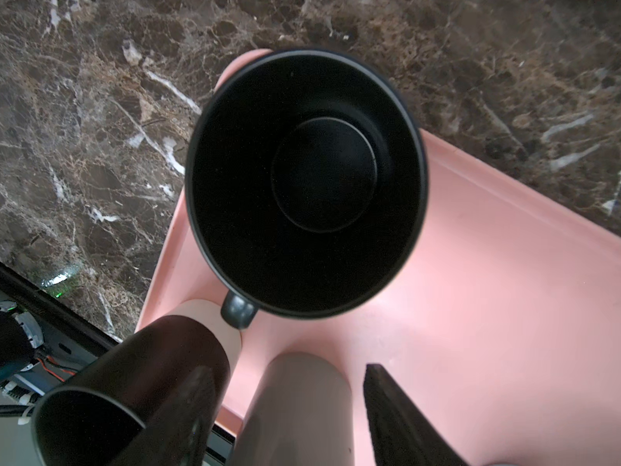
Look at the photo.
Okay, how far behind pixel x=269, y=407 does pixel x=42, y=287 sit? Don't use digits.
Eight centimetres.
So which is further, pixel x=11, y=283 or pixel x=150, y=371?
Pixel x=11, y=283.
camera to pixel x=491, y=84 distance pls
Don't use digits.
Sixteen centimetres.
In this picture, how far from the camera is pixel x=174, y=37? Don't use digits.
Seventeen centimetres.
